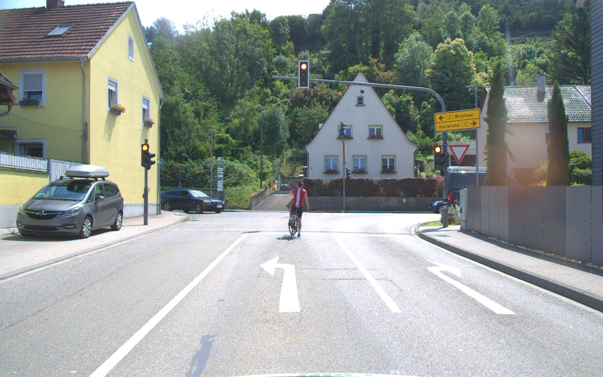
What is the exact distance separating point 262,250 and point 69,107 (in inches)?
493

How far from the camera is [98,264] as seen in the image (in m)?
9.99

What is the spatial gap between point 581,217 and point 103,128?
58.6 ft

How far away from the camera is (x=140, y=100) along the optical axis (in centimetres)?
2516

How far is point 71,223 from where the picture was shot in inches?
550

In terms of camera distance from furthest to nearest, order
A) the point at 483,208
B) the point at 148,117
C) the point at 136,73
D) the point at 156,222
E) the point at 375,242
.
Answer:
the point at 148,117 > the point at 136,73 > the point at 156,222 > the point at 483,208 > the point at 375,242

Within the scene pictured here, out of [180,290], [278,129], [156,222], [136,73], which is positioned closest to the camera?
[180,290]

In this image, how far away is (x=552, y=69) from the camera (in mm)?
74803

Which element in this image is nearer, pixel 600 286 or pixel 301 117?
pixel 600 286

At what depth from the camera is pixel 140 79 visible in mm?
25141

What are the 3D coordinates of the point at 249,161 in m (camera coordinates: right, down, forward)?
(-6.61, -2.60, 58.74)

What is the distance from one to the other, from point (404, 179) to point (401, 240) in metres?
26.1

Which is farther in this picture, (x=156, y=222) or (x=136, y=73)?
(x=136, y=73)

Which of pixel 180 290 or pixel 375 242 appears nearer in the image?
pixel 180 290

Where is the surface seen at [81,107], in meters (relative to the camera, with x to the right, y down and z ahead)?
(-8.86, -2.91, 19.95)

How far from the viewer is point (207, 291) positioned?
7.17 meters

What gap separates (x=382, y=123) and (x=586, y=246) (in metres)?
36.7

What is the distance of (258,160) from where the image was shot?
194 feet

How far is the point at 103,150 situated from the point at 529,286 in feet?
58.3

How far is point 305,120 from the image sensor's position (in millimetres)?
70537

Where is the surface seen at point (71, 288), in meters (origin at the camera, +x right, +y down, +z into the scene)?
(-3.51, 1.46, 7.56)

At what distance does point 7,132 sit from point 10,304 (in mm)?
15863

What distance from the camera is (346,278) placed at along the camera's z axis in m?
8.41
